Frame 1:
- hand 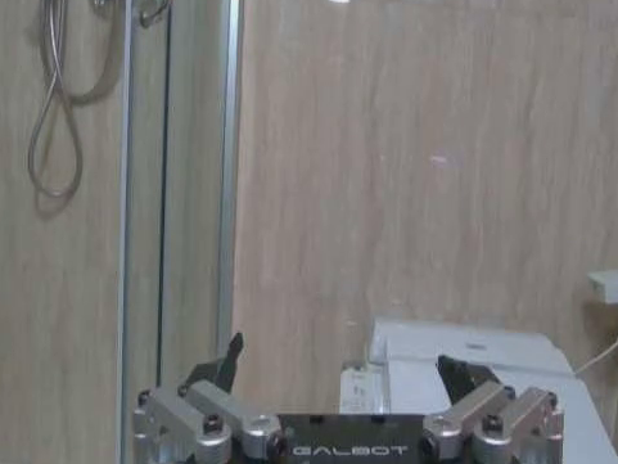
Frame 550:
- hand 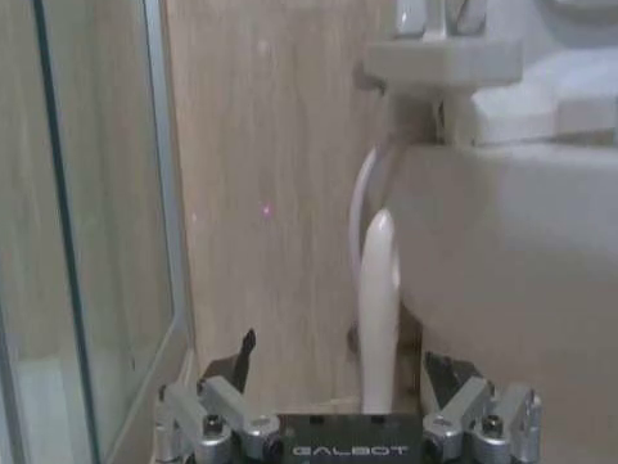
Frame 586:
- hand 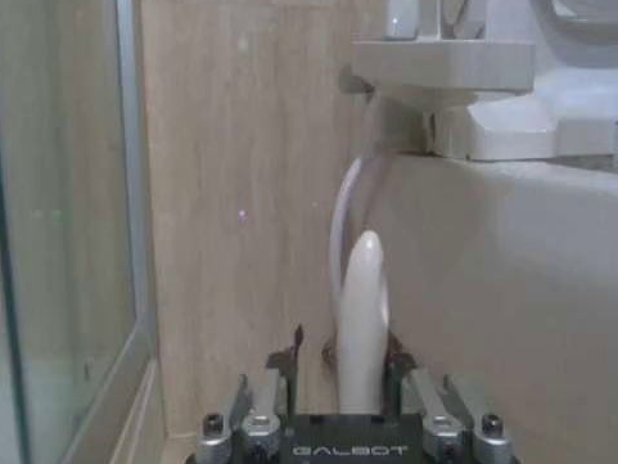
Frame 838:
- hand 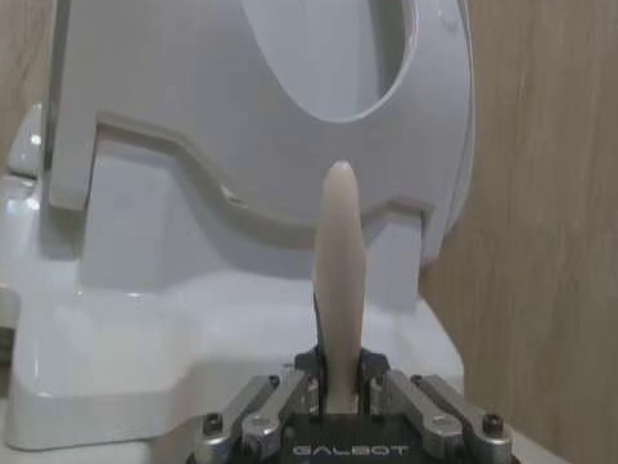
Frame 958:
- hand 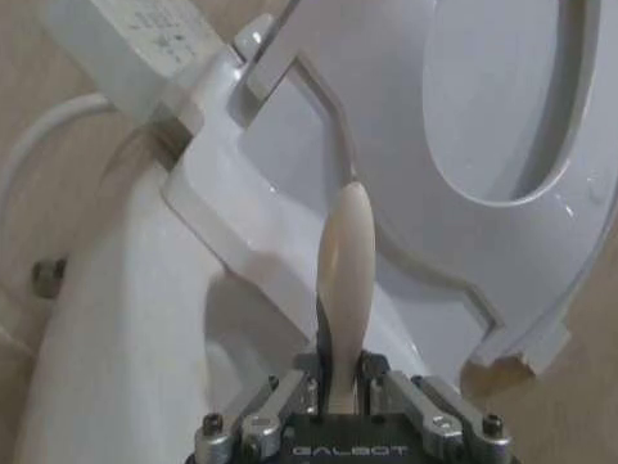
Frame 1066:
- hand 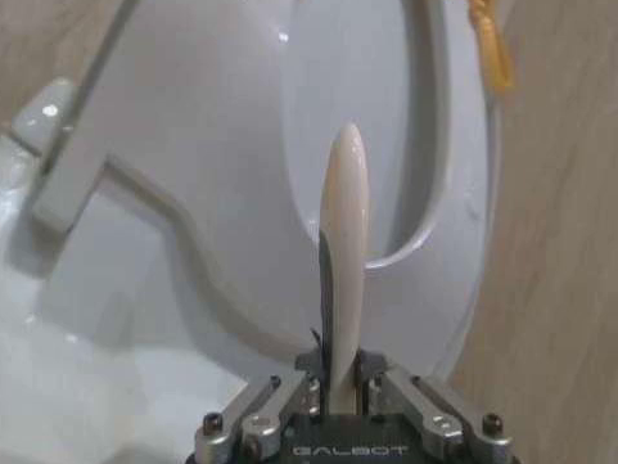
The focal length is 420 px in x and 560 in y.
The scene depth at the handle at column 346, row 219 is 0.168 m.
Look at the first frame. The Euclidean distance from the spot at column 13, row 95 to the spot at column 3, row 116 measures 0.049 m.
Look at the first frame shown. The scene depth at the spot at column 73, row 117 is 1.128 m.
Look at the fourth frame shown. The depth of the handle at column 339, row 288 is 0.166 m.
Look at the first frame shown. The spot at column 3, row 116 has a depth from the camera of 1.139 m.
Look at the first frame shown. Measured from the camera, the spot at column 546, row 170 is 1.051 m away.
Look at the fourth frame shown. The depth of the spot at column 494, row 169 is 0.741 m.
